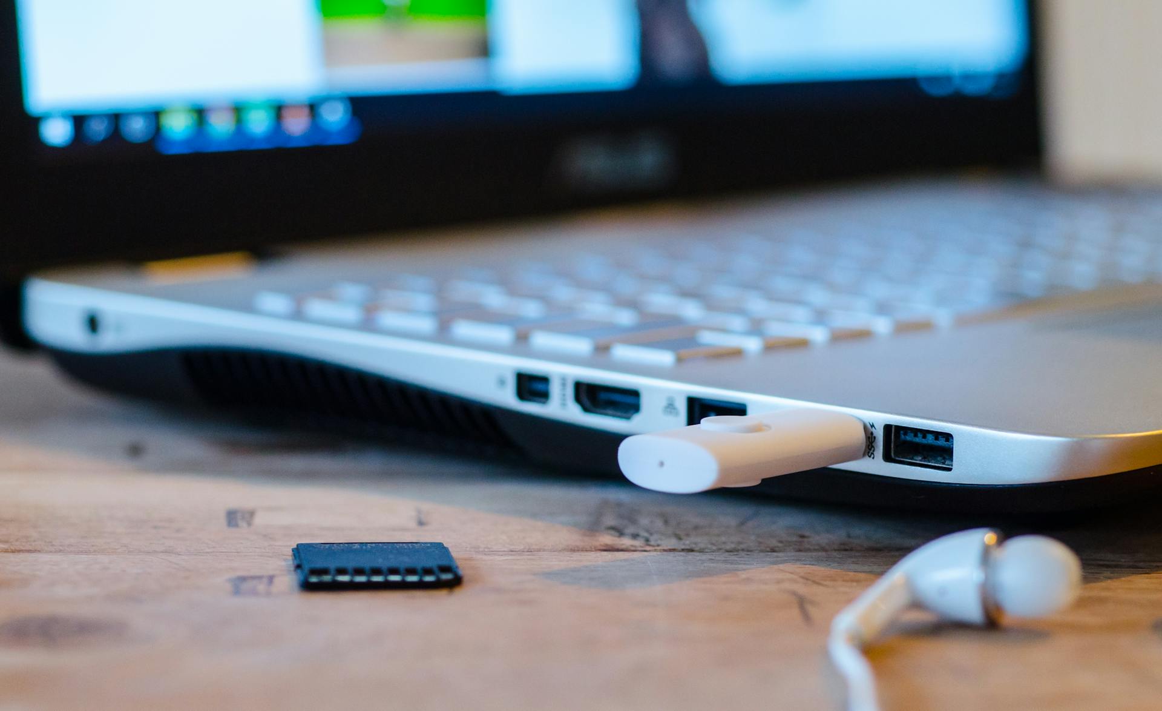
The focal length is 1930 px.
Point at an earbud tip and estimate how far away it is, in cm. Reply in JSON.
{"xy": [1034, 576], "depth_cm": 25.9}
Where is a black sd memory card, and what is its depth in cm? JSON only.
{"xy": [374, 565], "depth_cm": 28.8}
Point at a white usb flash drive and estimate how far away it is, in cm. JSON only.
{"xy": [741, 449], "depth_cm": 28.2}
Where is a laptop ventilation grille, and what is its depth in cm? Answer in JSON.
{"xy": [337, 396], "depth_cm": 36.7}
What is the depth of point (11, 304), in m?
0.43
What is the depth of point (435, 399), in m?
0.35
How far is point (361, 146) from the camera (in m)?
0.50
